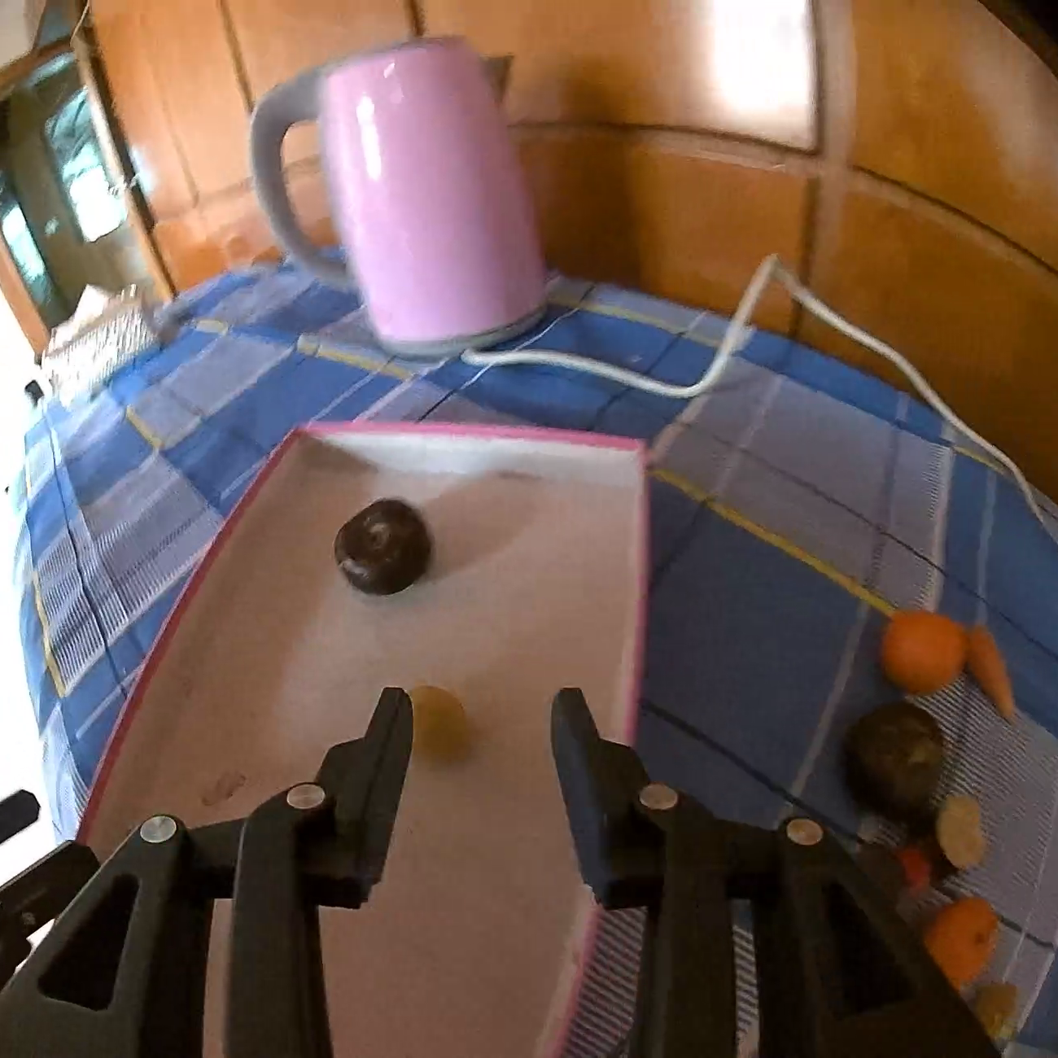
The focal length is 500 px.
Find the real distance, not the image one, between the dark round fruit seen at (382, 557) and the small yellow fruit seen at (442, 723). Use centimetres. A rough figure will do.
7 centimetres
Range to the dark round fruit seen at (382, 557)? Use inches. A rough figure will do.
8 inches
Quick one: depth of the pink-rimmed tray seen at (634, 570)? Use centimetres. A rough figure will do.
18 centimetres
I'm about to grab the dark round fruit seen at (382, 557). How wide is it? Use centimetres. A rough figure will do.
4 centimetres
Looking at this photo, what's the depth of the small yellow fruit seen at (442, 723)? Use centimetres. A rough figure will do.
16 centimetres
